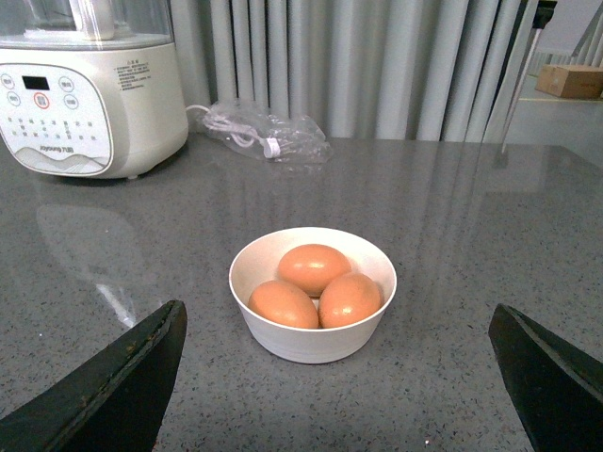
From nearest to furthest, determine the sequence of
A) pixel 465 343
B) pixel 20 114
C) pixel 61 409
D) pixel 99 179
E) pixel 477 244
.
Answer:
pixel 61 409 → pixel 465 343 → pixel 477 244 → pixel 20 114 → pixel 99 179

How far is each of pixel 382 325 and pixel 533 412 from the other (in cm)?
20.9

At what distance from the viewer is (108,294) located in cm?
31.6

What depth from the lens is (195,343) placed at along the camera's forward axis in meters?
0.27

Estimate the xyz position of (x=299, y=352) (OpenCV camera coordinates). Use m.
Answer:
(-0.002, 0.079, 0.243)

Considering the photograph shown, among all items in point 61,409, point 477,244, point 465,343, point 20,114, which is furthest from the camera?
point 20,114

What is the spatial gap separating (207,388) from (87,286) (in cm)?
16.2

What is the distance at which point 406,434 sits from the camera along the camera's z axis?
0.22 m

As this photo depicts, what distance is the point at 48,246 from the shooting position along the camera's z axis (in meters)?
0.38

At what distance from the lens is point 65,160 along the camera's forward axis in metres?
0.47

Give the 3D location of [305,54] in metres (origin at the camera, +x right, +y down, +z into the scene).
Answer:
(0.006, -0.303, 0.639)

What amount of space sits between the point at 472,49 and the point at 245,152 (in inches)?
16.44

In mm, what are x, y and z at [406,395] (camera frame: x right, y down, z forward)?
(67, 105, 238)

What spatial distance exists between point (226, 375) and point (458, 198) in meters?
0.38

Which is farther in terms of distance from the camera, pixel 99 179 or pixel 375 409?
pixel 99 179

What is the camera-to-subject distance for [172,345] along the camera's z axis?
91 millimetres

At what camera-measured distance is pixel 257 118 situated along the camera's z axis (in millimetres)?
614

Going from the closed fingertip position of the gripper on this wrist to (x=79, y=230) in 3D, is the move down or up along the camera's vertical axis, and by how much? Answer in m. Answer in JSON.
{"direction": "up", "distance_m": 0.023}

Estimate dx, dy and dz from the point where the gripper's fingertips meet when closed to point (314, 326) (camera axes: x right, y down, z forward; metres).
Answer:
(0.000, 0.039, 0.143)

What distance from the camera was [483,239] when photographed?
401mm

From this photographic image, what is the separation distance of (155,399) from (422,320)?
248 millimetres

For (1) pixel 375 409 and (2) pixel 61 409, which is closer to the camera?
(2) pixel 61 409

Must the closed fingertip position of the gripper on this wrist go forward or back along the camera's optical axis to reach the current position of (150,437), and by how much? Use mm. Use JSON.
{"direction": "back", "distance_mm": 17}

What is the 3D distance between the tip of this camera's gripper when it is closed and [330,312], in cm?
14.7

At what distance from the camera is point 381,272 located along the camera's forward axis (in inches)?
11.13

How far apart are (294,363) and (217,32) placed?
22.87 inches

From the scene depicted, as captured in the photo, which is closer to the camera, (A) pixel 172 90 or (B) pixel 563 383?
(B) pixel 563 383
